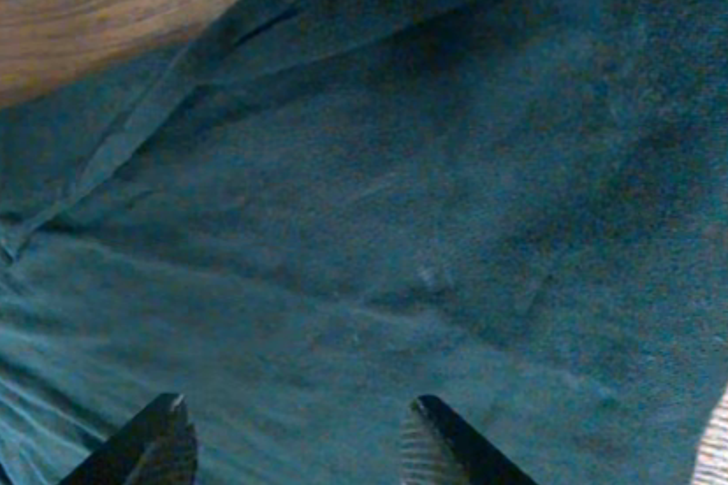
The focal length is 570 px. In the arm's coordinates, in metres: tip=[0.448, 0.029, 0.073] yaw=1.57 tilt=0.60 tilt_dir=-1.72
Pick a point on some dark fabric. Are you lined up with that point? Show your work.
Dark fabric: at (435, 190)
Spot straight below the gripper: (459, 260)
Error right in the picture ≈ -0.008 m
Error up in the picture ≈ 0.019 m
Picture right, in the arm's axes = (cos(yaw), sin(yaw)) = (cos(1.57), sin(1.57)) = (0.001, 1.000)
Picture up, in the arm's axes = (-sin(yaw), cos(yaw)) = (-1.000, 0.001)
Move = error right × picture right + error up × picture up = -0.008 × (0.001, 1.000) + 0.019 × (-1.000, 0.001) = (-0.019, -0.008) m
Target = tip + move = (0.448, 0.029) + (-0.019, -0.008) = (0.429, 0.021) m
Distance to move = √((-0.019)² + (-0.008)²) = 0.021 m
Lined up (within 0.02 m)? 0.021 ≥ 0.02, so no
